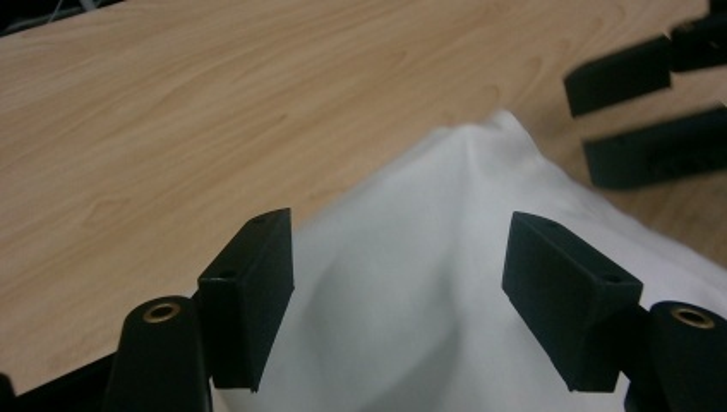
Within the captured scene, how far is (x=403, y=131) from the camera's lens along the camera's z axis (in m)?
0.21

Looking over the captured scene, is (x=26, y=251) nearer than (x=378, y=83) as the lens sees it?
Yes

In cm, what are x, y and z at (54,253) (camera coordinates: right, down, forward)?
(-13.4, 2.0, 16.0)

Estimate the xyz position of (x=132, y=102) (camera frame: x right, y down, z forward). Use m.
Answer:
(-0.137, -0.062, 0.219)

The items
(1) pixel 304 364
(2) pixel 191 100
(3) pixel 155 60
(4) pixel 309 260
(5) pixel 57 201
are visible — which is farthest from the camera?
(3) pixel 155 60

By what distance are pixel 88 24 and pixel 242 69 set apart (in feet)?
0.43

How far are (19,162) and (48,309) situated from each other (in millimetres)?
94

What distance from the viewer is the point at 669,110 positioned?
0.737 feet

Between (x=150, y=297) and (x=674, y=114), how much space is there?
0.30m

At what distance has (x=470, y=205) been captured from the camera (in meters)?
0.15

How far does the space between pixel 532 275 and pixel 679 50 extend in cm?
14.6

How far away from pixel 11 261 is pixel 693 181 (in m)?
0.33

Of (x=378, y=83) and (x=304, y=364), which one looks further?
(x=378, y=83)

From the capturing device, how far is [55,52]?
0.810 ft

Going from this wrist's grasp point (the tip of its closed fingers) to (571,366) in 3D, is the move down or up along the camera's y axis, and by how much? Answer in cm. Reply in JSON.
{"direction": "down", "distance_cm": 2.3}

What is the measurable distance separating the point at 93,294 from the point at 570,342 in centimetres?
16.9

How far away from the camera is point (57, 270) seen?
0.16 m

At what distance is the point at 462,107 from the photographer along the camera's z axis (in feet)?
0.73

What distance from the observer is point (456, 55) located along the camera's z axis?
0.829ft

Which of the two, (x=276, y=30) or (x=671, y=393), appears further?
(x=276, y=30)

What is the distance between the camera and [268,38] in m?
0.26

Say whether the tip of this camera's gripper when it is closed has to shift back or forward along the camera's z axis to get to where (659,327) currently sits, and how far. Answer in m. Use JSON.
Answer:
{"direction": "back", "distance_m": 0.054}

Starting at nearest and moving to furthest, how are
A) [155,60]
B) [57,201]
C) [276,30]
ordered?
[57,201] < [155,60] < [276,30]

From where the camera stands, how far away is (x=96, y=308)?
147mm

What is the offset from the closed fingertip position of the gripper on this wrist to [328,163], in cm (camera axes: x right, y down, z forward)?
(-2.8, -2.9, 8.0)

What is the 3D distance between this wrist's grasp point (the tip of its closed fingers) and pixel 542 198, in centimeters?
7.7

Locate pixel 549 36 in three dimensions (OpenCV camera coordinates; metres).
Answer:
(0.135, -0.123, 0.269)
